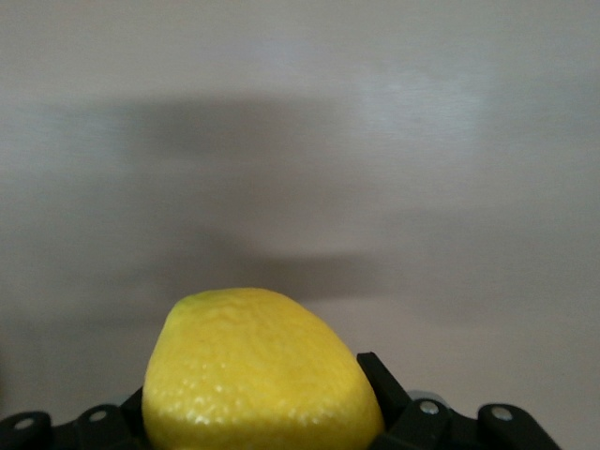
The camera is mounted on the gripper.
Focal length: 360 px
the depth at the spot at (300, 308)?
13.5cm
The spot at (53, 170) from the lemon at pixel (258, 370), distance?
20.5cm
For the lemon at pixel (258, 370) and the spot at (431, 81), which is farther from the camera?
the spot at (431, 81)
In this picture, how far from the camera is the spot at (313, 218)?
22.9cm
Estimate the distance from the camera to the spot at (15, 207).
23.6cm
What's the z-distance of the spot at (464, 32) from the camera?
19.8cm
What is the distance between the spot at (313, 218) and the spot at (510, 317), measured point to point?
14.8cm
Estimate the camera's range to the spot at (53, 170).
22.8cm
